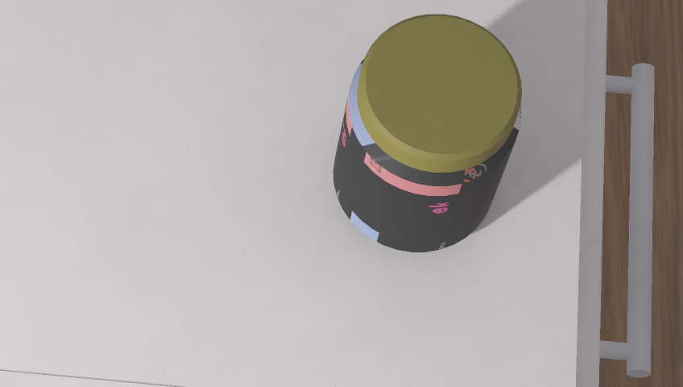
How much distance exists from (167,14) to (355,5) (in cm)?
8.3

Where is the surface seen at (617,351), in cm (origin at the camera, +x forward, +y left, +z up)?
(103.1, -12.5, -7.1)

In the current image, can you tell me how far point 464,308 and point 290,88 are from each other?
0.124 meters

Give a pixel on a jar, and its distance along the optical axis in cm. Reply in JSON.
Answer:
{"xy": [427, 132], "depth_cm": 88.0}

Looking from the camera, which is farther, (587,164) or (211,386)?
(587,164)

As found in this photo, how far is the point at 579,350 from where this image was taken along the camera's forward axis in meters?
0.964

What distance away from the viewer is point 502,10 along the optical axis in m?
1.013

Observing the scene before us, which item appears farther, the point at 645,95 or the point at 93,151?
the point at 645,95

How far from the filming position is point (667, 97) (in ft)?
7.127

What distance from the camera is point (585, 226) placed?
38.84 inches

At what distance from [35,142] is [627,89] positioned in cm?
29.3

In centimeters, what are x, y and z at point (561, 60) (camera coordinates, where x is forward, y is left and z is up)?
(100.5, -9.7, 5.8)

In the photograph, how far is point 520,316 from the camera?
0.956 metres

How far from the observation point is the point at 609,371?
2056 millimetres

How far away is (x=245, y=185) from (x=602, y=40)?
0.180 metres

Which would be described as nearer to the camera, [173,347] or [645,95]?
[173,347]

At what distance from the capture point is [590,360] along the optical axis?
962 mm

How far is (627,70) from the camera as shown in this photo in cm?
218.0
